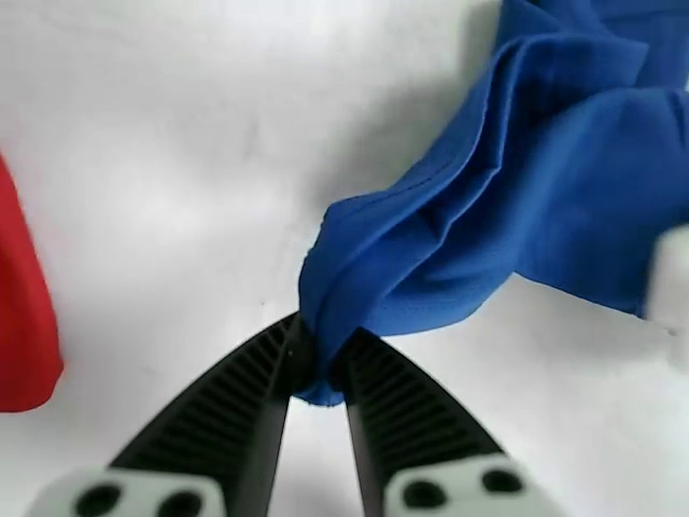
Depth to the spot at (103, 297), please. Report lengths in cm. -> 20.0 centimetres
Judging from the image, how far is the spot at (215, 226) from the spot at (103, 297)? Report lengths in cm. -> 5.6 centimetres
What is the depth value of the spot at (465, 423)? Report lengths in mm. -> 91 millimetres
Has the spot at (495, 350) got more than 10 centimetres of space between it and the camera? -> yep
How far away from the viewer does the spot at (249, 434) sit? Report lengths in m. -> 0.090 metres
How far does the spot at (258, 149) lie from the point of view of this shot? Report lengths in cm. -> 18.7 centimetres
